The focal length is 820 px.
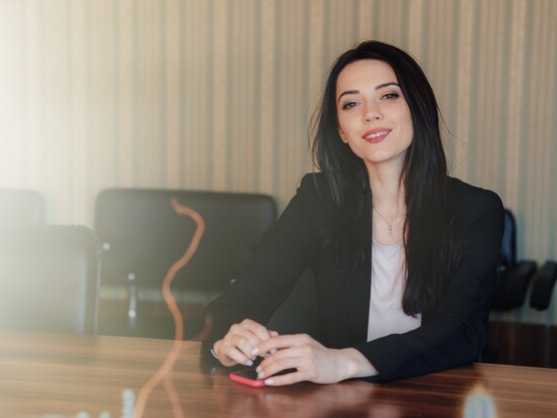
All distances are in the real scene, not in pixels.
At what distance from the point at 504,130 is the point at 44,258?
251cm

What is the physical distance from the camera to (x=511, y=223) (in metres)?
3.77

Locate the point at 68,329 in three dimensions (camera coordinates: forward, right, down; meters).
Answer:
(2.09, -0.53, 0.31)

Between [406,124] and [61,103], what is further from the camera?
[61,103]

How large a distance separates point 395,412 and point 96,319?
987 mm

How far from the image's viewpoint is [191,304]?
162 inches

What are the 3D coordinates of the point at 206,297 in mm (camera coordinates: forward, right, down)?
(4120, -358, 441)

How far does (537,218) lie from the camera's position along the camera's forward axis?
153 inches

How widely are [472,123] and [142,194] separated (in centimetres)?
162

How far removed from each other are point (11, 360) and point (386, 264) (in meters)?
1.00

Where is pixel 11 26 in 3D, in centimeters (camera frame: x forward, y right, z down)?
(431, -140, -95)

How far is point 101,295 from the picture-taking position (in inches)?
169

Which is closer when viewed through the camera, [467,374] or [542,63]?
[467,374]

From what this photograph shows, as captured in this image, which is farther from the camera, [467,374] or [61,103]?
[61,103]

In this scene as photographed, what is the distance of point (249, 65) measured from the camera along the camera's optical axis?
4.14m

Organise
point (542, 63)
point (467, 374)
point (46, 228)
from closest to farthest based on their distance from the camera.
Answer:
point (467, 374) → point (46, 228) → point (542, 63)

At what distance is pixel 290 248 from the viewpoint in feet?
7.37

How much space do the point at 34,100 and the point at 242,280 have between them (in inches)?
102

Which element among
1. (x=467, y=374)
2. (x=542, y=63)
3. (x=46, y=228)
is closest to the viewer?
(x=467, y=374)

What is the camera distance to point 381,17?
3.98m

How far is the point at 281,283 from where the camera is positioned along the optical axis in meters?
2.21

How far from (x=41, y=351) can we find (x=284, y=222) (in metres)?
0.78

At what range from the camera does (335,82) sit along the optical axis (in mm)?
2341
